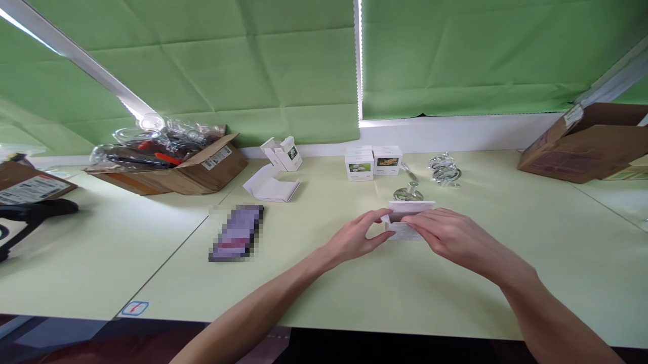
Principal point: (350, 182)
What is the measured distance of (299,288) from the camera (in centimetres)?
25.3

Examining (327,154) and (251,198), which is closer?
(251,198)

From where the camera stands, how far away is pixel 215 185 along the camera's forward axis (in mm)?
498

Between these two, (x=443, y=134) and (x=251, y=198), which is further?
(x=443, y=134)

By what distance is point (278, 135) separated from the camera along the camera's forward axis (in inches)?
22.01

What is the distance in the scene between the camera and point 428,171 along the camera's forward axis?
52.3cm

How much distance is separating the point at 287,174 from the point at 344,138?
0.256m

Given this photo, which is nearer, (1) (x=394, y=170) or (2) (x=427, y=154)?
(1) (x=394, y=170)

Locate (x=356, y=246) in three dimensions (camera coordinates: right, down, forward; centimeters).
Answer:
(1.0, 14.1, 26.5)

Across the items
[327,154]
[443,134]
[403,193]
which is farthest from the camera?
[327,154]

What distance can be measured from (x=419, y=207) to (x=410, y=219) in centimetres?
5.2

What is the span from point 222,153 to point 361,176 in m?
0.469

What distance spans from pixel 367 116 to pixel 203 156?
1.693ft

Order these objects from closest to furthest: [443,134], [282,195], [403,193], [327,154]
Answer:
[403,193] < [282,195] < [443,134] < [327,154]

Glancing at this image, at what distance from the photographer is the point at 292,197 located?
0.459 m

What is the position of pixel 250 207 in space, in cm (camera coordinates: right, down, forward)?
(-26.3, 9.0, 42.1)

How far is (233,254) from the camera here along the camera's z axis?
33.2 centimetres

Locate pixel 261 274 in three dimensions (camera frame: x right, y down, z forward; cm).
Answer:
(-17.5, 24.4, 31.8)

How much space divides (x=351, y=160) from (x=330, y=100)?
248mm

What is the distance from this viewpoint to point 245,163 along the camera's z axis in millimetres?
618

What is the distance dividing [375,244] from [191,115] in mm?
752

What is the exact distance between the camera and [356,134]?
535mm

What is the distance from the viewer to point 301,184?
0.508 metres
